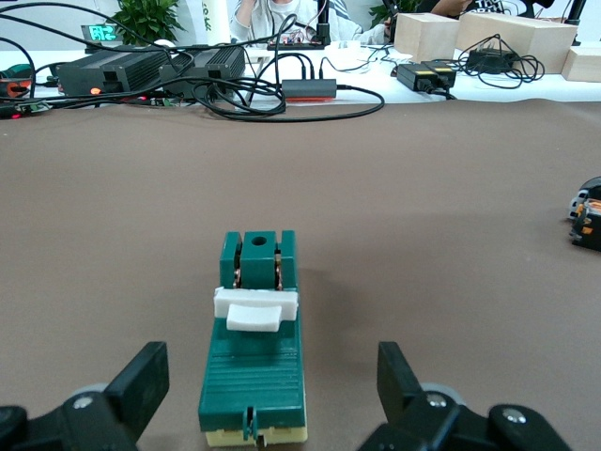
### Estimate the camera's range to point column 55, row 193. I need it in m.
0.357 metres

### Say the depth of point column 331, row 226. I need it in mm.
302 millimetres

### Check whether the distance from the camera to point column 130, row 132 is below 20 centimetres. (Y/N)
N

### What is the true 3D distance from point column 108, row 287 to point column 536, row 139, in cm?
50.1 centimetres

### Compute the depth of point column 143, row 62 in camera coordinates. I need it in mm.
659 millimetres

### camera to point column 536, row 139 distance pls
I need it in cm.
45.6 centimetres

